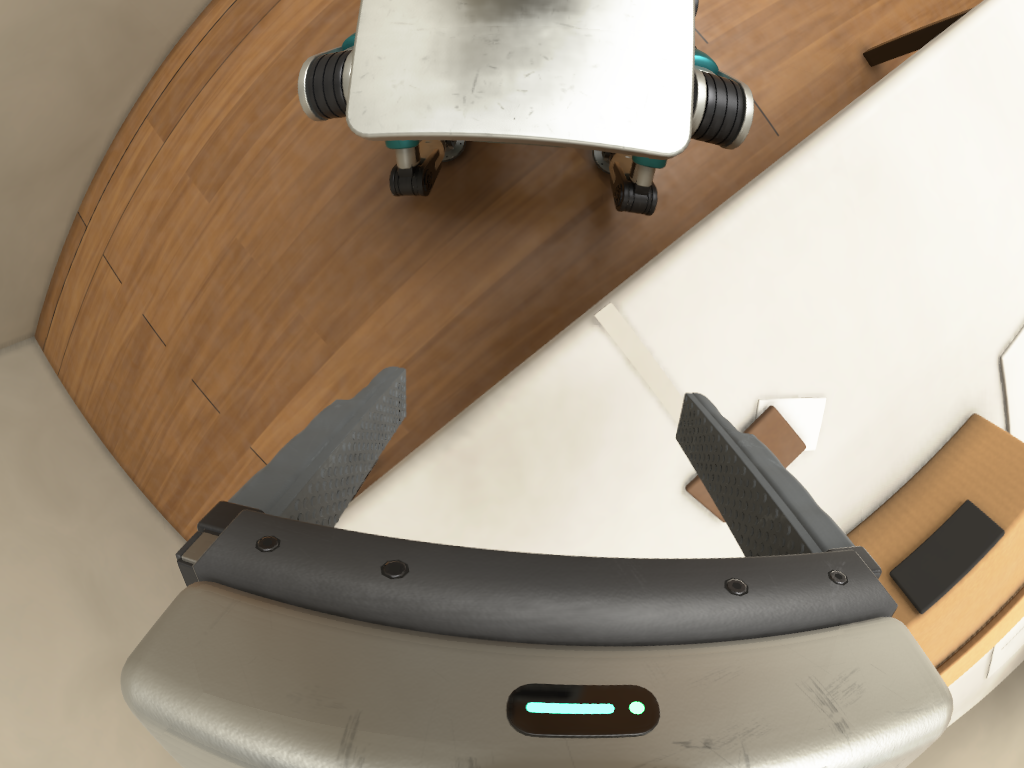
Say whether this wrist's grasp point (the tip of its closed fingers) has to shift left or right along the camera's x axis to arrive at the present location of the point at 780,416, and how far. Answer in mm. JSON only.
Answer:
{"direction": "right", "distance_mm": 198}

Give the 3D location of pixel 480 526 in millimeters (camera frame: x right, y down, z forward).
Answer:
(-27, 123, 379)

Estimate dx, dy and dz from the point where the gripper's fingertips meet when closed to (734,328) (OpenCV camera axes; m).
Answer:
(0.151, -0.051, 0.104)

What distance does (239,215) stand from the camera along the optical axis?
0.983m

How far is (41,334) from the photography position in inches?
44.41

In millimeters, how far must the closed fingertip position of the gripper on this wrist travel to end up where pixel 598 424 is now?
145

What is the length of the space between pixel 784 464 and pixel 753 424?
0.176ft

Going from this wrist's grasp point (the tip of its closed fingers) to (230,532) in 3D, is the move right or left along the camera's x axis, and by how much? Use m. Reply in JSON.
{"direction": "left", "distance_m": 0.067}

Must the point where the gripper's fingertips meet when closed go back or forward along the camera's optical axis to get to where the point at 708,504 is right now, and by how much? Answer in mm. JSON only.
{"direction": "forward", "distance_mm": 144}

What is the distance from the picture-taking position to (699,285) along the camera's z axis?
30.3 centimetres

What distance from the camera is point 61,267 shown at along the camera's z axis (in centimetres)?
103.6

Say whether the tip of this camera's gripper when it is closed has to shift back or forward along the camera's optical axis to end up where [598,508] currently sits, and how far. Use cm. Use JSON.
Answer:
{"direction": "forward", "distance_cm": 16.0}

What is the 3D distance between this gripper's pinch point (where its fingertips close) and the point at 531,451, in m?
0.151

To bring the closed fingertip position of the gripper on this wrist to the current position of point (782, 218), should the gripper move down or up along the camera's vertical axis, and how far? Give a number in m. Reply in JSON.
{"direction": "up", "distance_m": 0.132}

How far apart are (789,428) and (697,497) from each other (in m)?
0.096

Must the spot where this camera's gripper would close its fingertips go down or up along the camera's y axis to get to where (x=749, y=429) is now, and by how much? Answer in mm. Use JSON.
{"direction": "down", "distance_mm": 27}

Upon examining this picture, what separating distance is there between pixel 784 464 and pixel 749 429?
5.4 cm

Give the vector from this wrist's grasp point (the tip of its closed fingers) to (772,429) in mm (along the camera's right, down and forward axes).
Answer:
(193, 27, 116)

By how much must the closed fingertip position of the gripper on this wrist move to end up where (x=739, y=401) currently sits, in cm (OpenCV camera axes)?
(16.5, 0.4, 12.3)

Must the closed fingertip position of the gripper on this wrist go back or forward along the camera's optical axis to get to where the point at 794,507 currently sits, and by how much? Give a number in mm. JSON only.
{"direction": "back", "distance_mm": 98}
